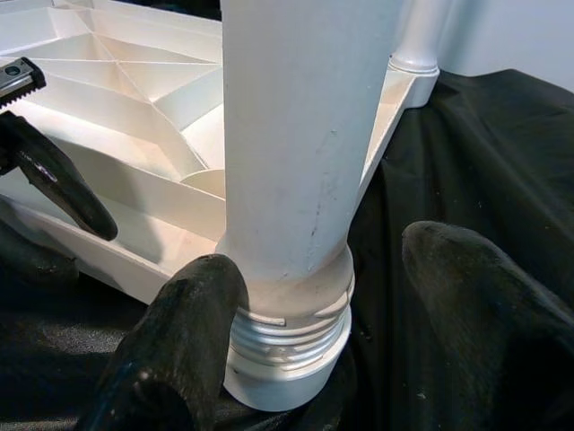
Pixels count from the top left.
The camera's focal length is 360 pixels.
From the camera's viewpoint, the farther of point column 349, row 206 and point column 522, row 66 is point column 522, row 66.
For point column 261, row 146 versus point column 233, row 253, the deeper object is point column 233, row 253.
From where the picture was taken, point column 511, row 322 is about 61 mm away.
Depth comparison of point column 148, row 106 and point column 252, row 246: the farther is point column 148, row 106.
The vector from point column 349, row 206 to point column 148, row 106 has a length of 204 mm.
